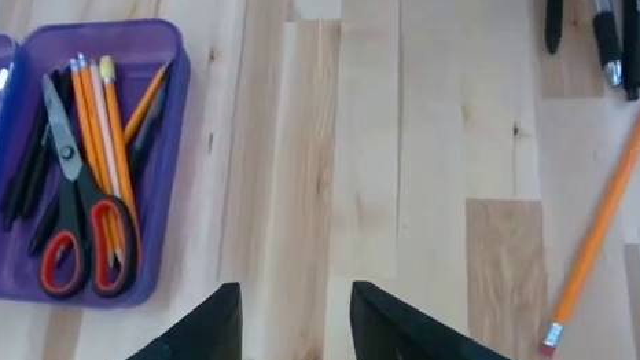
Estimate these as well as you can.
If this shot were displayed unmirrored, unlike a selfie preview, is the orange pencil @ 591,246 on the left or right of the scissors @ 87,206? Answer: right
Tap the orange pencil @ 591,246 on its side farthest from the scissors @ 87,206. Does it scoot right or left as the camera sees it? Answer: left
